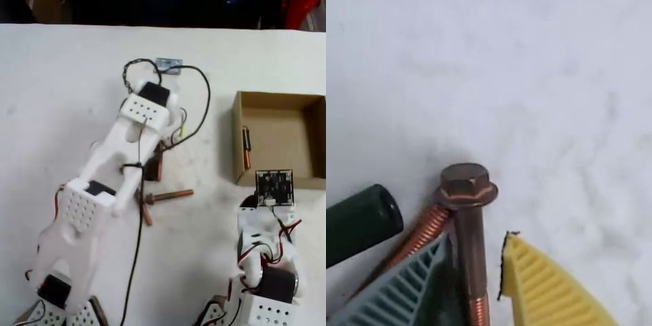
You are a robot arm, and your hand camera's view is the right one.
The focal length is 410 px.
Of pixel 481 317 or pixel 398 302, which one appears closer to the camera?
pixel 398 302

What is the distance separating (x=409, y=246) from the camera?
0.463 ft

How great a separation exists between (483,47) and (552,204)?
5.7cm

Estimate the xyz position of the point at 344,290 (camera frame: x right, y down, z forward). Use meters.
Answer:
(-0.054, 0.048, 0.151)

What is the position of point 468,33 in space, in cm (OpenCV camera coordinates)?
(-0.6, -4.0, 12.9)

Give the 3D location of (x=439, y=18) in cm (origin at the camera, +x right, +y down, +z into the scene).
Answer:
(-1.5, -4.4, 12.8)

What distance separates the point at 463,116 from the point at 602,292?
83 mm

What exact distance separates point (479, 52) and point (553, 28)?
0.024 metres

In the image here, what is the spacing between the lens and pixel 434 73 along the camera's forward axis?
5.18 inches

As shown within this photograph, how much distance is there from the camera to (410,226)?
14.4 cm

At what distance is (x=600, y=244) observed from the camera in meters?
0.148

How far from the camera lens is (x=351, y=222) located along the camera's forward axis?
12.8 centimetres

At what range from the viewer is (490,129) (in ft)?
0.448

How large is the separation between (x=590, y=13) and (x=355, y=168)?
9.0 cm

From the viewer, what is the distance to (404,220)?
0.145m

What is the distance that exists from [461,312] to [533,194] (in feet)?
0.161

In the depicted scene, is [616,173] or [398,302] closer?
[398,302]

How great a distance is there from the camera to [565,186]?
0.142m

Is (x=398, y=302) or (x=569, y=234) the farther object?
(x=569, y=234)

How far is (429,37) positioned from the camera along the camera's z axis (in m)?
0.129
